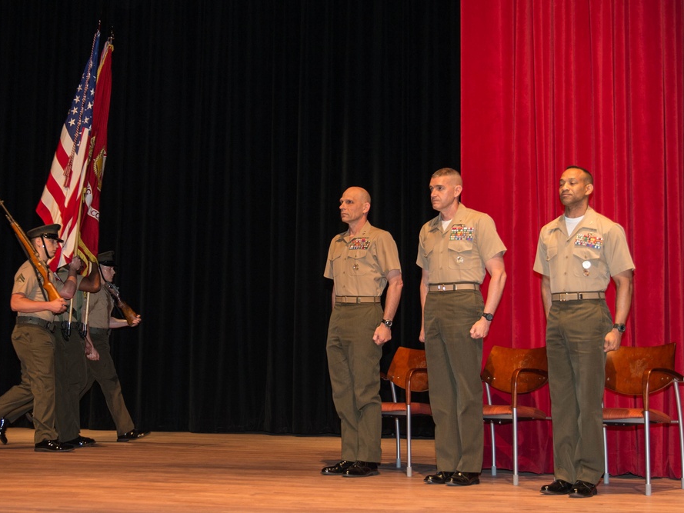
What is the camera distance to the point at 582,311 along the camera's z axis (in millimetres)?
4148

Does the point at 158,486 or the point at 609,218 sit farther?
the point at 609,218

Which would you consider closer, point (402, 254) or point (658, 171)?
point (658, 171)

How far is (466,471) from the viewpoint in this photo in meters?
4.35

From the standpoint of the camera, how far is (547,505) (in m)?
3.77

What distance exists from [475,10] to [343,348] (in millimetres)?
2516

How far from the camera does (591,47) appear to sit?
5.19 m

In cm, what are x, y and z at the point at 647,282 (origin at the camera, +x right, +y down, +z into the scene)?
(186, 16, 497)

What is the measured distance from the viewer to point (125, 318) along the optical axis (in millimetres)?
7064

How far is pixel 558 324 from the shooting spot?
422 cm

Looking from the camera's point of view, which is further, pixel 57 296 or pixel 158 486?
pixel 57 296

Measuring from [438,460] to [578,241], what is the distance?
1396 mm

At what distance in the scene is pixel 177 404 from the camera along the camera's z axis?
7940 mm

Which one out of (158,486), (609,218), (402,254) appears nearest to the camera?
(158,486)

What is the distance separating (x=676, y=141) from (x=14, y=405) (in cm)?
508

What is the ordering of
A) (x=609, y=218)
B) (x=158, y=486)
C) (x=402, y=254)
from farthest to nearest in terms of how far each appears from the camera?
1. (x=402, y=254)
2. (x=609, y=218)
3. (x=158, y=486)

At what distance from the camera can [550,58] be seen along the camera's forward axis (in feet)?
17.4

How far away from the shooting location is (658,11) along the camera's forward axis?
5.12 metres

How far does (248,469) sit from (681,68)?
367 centimetres

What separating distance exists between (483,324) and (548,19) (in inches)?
90.3

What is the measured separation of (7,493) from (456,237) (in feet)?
8.73

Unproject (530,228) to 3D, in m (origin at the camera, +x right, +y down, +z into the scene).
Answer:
(1.21, -0.18, 5.25)

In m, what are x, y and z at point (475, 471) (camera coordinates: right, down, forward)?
(0.72, 1.16, 4.37)
